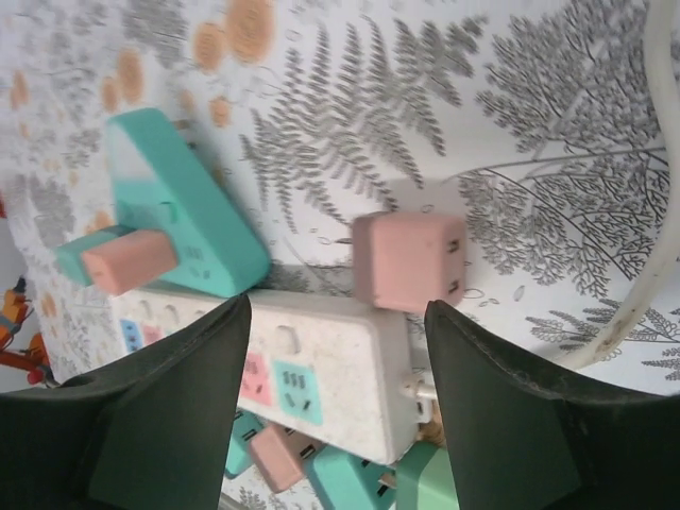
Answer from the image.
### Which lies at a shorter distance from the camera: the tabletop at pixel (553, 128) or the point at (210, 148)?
The tabletop at pixel (553, 128)

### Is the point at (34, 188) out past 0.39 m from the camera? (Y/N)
Y

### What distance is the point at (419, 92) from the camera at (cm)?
18.1 cm

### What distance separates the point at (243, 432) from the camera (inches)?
12.3 in

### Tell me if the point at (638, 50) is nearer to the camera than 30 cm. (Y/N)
Y

